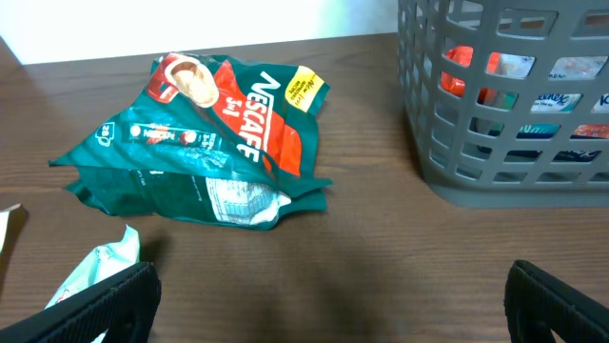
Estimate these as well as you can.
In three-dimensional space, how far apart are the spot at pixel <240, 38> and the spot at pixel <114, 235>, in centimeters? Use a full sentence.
Measured point to point, the spot at pixel <240, 38> and the spot at pixel <114, 235> are 43.0 cm apart.
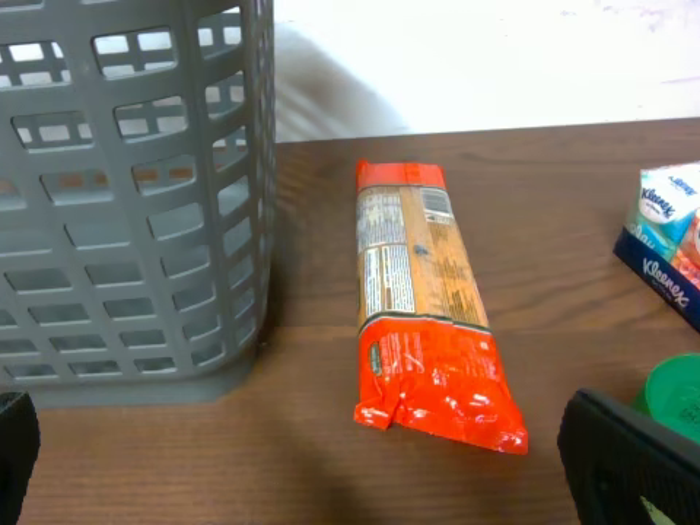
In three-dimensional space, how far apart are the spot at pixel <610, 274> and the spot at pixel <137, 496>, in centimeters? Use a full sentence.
Measured point to point, the spot at pixel <610, 274> and the spot at pixel <137, 496> are 36.6 cm apart.
